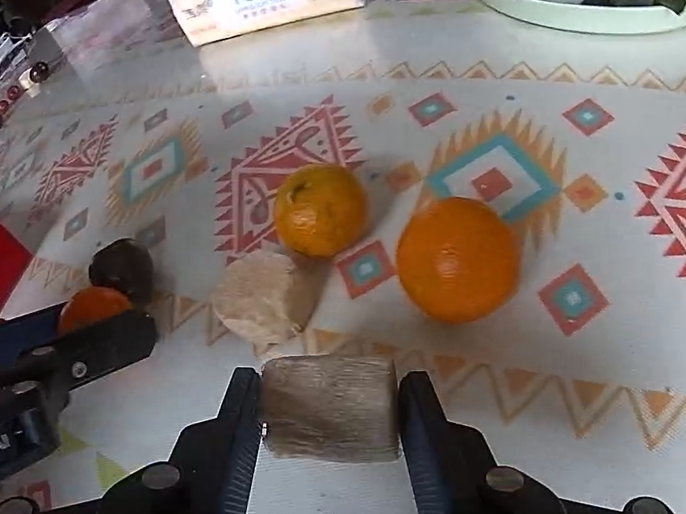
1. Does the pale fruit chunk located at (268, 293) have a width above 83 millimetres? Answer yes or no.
no
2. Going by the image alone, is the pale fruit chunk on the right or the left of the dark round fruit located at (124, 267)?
right
